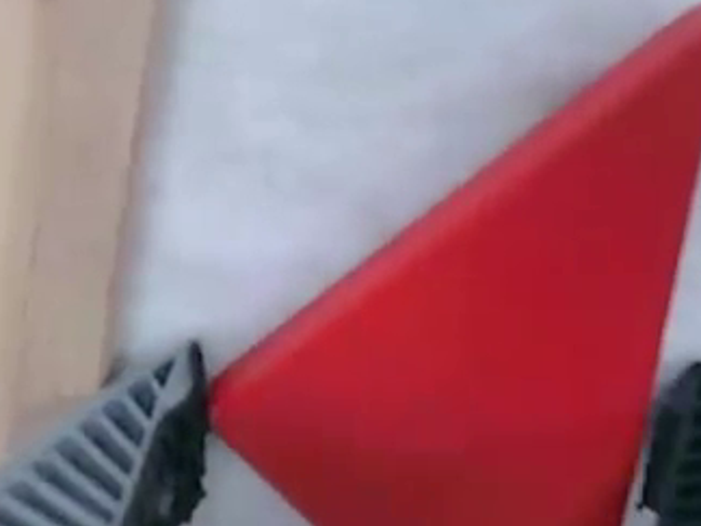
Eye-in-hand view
Operator: What's the depth of the spot at pixel (303, 291) in this frame?
[1] 110mm
[2] 76mm
Robot: [1] 110mm
Operator: Need depth of the red triangle @ (479, 425) from the camera.
[1] 15mm
[2] 57mm
[3] 29mm
[4] 113mm
Robot: [4] 113mm
Operator: In this picture, how far from the camera is the spot at pixel (522, 228)?
[1] 103mm
[2] 65mm
Robot: [1] 103mm
Operator: Estimate the distance from the camera to the spot at pixel (314, 468).
[1] 60mm
[2] 113mm
Robot: [2] 113mm
Operator: Give the 3D distance separating the red triangle @ (479, 425) and the spot at pixel (459, 455).
Robot: 4mm
Operator: In this picture, how far from the camera is the spot at pixel (477, 440)?
[1] 64mm
[2] 114mm
Robot: [2] 114mm
